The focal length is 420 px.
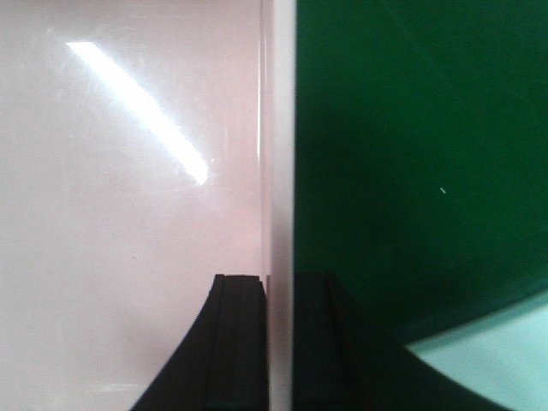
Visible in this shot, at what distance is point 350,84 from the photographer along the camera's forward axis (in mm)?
322

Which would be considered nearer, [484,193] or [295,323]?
[295,323]

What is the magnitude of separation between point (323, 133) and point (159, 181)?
16.1 cm

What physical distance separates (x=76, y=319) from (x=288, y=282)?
0.127 metres

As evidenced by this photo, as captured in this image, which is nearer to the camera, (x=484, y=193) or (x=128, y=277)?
(x=128, y=277)

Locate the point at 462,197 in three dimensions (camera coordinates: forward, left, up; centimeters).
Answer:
(29.8, -13.3, -0.4)

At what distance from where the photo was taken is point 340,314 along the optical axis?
88mm

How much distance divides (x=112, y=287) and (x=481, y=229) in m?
0.238

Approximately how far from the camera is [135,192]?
0.188m

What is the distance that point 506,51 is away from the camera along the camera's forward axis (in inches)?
12.51

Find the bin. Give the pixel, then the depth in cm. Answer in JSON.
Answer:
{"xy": [129, 215], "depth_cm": 18.9}

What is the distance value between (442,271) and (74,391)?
0.227m

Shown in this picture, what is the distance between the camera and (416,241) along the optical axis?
0.958 feet

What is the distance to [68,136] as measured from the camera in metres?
0.186

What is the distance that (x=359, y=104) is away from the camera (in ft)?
1.045

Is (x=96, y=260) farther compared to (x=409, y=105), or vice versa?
(x=409, y=105)

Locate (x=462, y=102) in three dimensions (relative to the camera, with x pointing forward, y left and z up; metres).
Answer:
(0.313, -0.140, 0.065)

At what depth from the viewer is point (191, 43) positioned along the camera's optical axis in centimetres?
18.9
